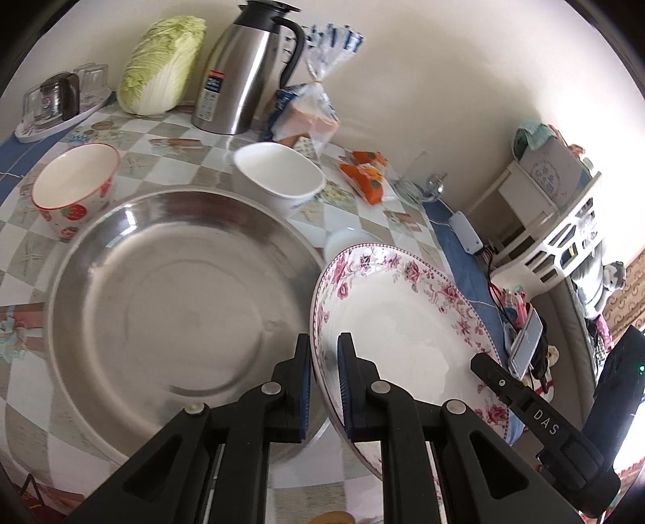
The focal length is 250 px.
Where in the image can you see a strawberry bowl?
[77,186]

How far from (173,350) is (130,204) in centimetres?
12.6

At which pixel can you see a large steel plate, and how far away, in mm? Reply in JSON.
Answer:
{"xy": [177, 306], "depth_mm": 169}

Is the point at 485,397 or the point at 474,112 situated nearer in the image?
the point at 485,397

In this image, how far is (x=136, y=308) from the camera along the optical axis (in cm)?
14.9

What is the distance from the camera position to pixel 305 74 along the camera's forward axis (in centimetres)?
32.5

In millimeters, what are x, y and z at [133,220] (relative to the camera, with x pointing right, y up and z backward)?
(-161, 48, -164)

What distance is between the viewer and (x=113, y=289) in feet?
0.47

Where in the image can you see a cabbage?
(161, 65)

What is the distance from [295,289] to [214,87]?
37.5cm

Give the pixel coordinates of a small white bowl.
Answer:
(347, 240)

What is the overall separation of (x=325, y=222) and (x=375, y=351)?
23.8cm

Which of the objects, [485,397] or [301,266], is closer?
[485,397]

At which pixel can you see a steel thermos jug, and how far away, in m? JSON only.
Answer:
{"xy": [246, 73], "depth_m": 0.297}

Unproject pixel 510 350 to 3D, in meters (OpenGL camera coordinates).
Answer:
(0.399, -0.155, -0.392)

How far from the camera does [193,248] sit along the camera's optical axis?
19.9 centimetres

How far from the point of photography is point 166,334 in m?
0.15

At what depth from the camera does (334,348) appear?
140mm

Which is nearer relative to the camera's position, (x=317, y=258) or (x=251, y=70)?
(x=317, y=258)

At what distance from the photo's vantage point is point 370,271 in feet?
0.59

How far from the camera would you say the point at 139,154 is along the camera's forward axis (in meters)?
0.26

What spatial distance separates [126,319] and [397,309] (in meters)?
0.21
